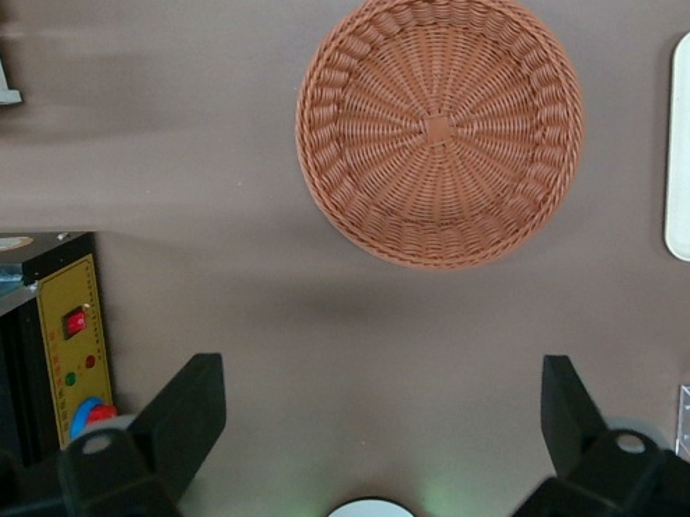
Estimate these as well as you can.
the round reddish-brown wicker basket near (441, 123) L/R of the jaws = Right
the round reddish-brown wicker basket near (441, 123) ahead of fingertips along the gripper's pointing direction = 0.443 metres
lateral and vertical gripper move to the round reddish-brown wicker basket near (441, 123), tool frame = Right: 0.029 metres and up: 0.053 metres
